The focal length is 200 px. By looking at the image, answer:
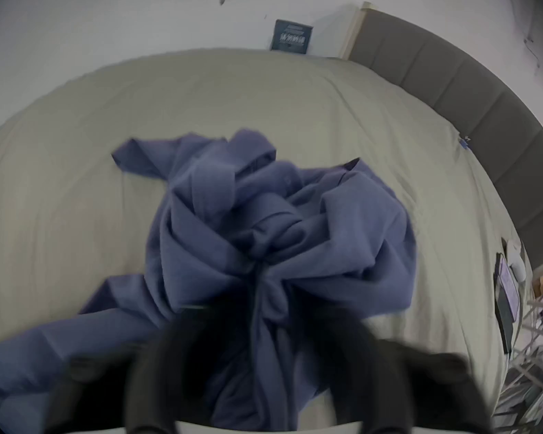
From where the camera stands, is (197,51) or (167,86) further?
(197,51)

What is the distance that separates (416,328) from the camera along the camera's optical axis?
0.398 feet

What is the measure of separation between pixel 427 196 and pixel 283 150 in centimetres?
20.5

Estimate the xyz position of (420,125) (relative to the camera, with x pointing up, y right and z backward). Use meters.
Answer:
(0.213, 0.357, -0.341)

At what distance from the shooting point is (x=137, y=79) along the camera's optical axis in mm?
239

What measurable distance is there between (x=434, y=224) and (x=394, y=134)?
0.174 metres

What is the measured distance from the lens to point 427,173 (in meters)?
0.240

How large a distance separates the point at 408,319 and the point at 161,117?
12.57 inches

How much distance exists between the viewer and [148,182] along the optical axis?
14.0cm

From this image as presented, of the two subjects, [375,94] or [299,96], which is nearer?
[299,96]

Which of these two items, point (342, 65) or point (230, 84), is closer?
point (230, 84)

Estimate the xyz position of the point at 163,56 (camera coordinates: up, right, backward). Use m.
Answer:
(0.418, -0.284, -0.339)

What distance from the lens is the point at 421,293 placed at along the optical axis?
13.9cm

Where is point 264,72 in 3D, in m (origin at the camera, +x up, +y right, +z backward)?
(0.277, -0.013, -0.308)

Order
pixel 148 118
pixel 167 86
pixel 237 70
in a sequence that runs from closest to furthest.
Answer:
1. pixel 148 118
2. pixel 167 86
3. pixel 237 70

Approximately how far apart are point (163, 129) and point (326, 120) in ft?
0.674

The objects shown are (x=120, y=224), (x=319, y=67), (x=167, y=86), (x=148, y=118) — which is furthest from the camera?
(x=319, y=67)

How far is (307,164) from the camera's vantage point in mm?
183

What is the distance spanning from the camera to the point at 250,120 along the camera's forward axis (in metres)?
0.204

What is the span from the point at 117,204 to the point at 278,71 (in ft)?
1.245

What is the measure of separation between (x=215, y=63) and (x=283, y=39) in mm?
489

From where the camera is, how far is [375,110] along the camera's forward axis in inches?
12.27

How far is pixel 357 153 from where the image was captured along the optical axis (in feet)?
0.704
